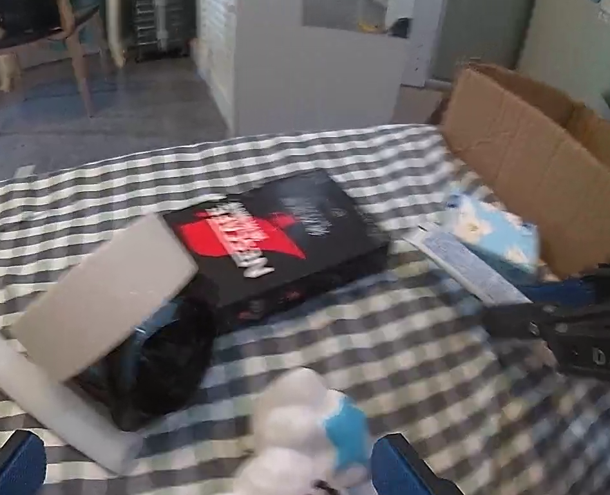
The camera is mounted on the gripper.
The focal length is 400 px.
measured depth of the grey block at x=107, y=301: 122 mm
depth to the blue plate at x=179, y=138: not found
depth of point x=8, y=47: 1089 mm
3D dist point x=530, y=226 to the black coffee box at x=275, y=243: 197 mm
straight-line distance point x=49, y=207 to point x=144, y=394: 185 mm
